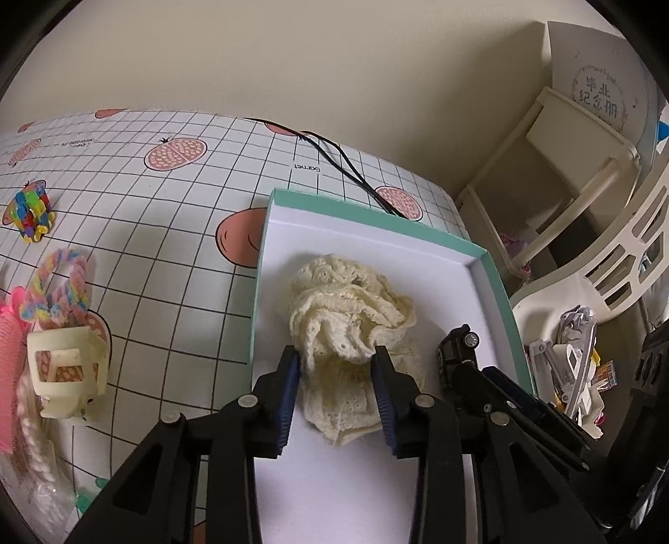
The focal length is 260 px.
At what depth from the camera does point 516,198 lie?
16.69 inches

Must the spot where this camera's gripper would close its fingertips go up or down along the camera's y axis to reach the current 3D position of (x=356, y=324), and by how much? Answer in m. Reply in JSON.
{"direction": "up", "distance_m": 0.018}

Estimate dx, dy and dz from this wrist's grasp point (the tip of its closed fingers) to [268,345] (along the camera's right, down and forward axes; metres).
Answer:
(-0.037, -0.002, 0.012)

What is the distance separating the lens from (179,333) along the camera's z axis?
12.8 cm

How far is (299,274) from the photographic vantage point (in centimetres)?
15.3

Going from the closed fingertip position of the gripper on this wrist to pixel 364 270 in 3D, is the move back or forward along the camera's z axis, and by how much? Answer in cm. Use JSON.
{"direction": "forward", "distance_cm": 2.7}

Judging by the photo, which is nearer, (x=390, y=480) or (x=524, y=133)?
(x=390, y=480)

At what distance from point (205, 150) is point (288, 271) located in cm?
17.2

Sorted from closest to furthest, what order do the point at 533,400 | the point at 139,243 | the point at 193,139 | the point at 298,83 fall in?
the point at 533,400
the point at 139,243
the point at 193,139
the point at 298,83

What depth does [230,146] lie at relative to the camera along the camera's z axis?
23.3 centimetres

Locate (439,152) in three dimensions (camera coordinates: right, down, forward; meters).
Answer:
(0.189, -0.240, 0.385)

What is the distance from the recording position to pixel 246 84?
11.11 inches

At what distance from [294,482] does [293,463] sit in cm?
1.2

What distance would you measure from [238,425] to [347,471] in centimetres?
9.1

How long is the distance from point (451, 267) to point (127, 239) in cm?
29.4

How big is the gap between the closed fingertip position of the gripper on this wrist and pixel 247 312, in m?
0.06

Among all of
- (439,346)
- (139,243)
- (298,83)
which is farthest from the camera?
(298,83)

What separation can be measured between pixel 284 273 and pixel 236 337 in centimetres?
5.5

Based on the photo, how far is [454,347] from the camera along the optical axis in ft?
0.54

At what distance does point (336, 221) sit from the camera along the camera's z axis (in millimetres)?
202

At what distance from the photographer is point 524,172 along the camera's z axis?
0.37 meters

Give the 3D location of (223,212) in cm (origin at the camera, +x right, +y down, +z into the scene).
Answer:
(-8.7, -5.9, 18.4)

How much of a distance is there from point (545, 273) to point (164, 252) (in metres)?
0.74

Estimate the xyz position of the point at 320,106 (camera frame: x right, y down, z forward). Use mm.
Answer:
(-19, -280, 325)

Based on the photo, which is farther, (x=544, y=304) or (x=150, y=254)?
(x=544, y=304)

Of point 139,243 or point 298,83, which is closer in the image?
point 139,243

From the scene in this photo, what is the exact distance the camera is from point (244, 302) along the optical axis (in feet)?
0.51
